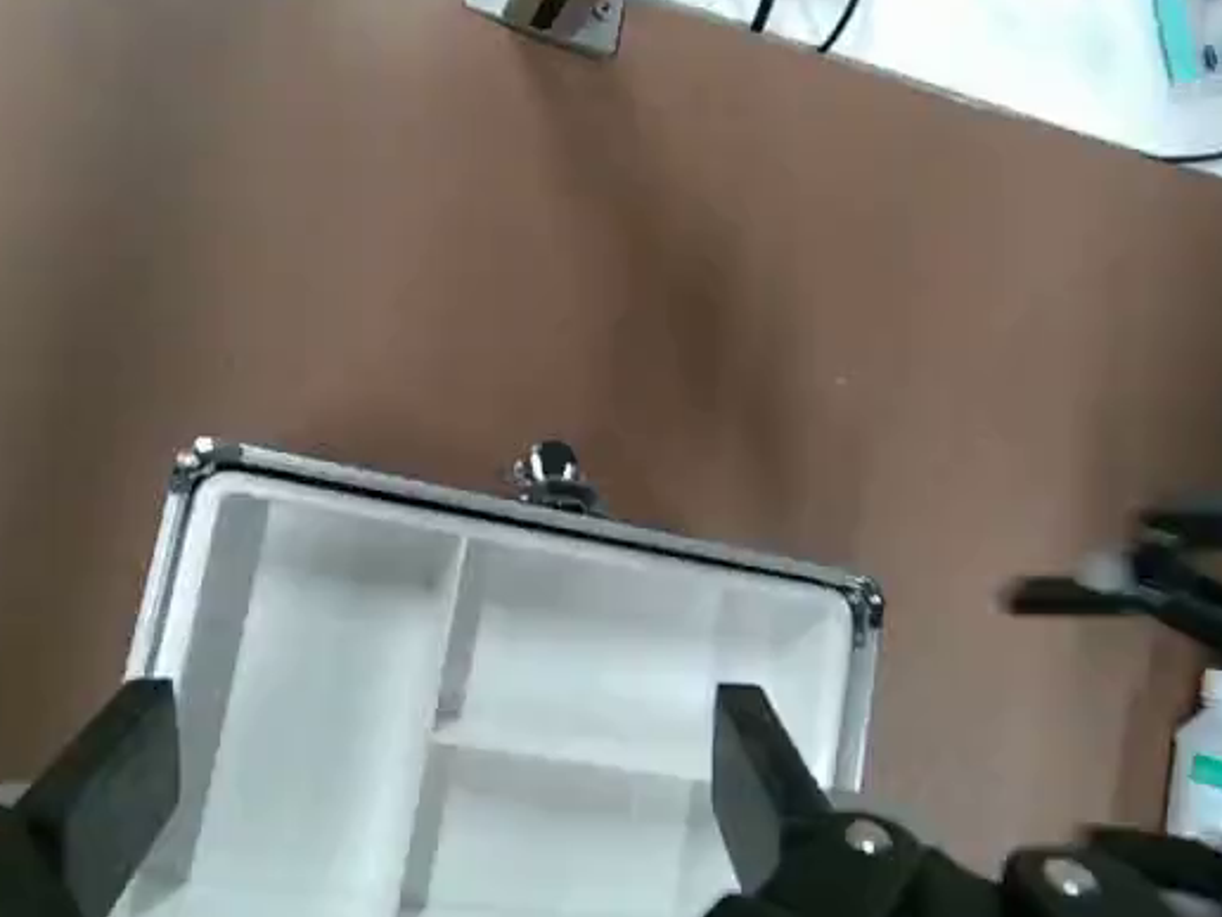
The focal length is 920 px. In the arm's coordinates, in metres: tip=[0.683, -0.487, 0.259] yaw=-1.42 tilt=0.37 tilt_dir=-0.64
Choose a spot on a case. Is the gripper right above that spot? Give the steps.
Case: at (444, 693)
Spot straight below the gripper: (352, 605)
Error right in the image ≈ 0.033 m
Error up in the image ≈ -0.031 m
Image right, in the arm's axes = (cos(yaw), sin(yaw)) = (cos(-1.42), sin(-1.42)) = (0.150, -0.989)
Image up, in the arm's axes = (-sin(yaw), cos(yaw)) = (0.989, 0.150)
Move = error right * image right + error up * image up = 0.033 * (0.150, -0.989) + (-0.031) * (0.989, 0.150) = (-0.026, -0.037) m
New position = tip + move = (0.683, -0.487) + (-0.026, -0.037) = (0.657, -0.524) m
Length of the move = sqrt((-0.026)^2 + (-0.037)^2) = 0.045 m
Lined up (within 0.02 m)? 0.045 >= 0.02, so no
